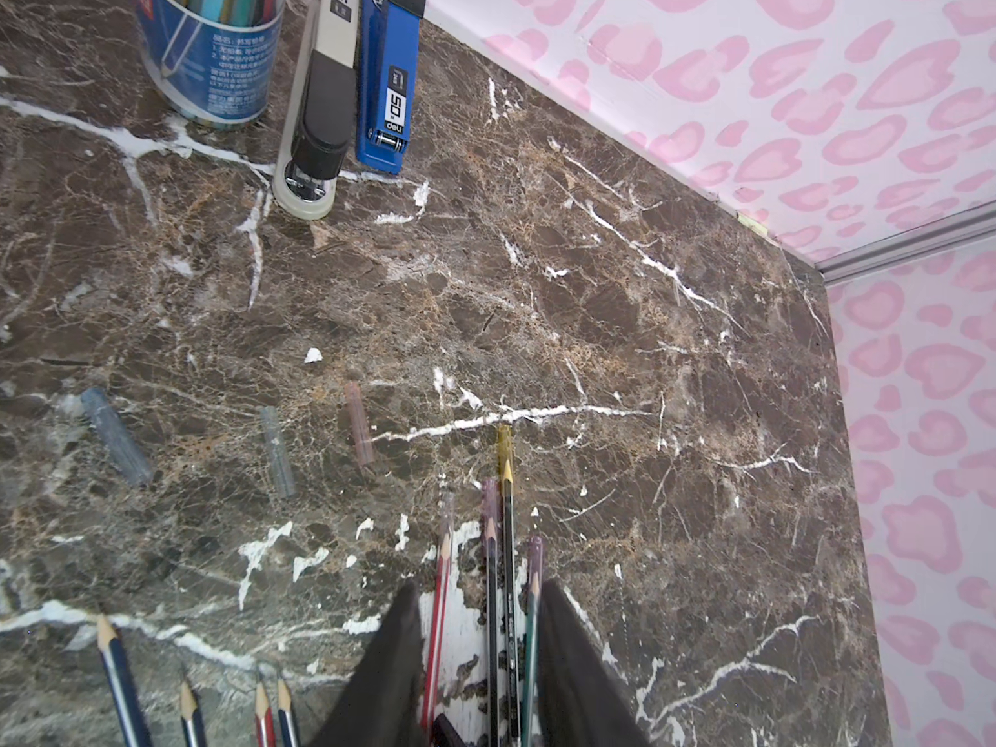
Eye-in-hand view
**As seen by the hand camera, should the hand move up or down to line up on the pencil at <115, 665>?**
down

**How far to go forward till I'm level with the pencil at <115, 665>, in inches? Just the number.**
2.0

**How far across, left or right, is the pencil at <115, 665> from the jaws, in inches? Just the number. Use signs: + is right.**
-6.3

